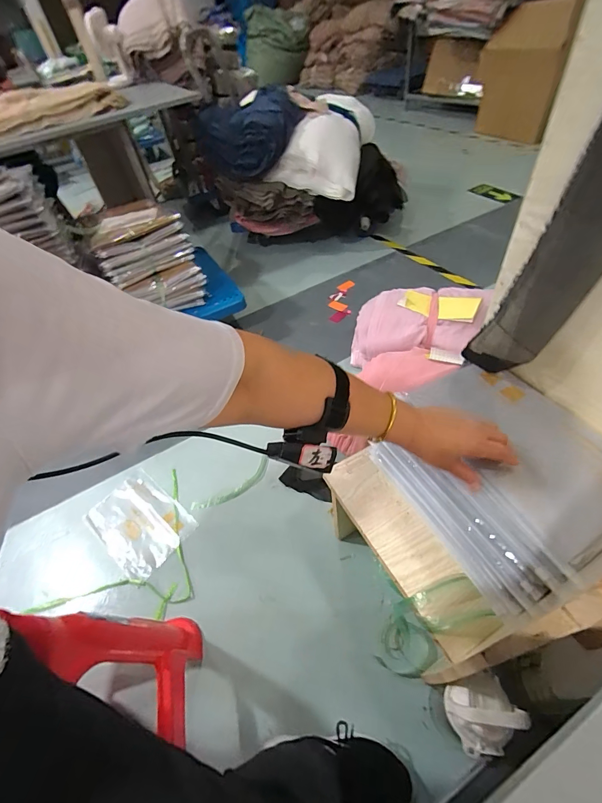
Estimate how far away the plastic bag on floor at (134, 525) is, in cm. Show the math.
Edges: (105, 497), (166, 561)
Real span ~ 25.0 cm
Apparent span = sqrt((166 - 105)**2 + (561 - 497)**2) = 88 px
Focal length ~ 360 px
Distance = focal length * real span / apparent span = 360 * 25.0 / 88 = 102.3 cm
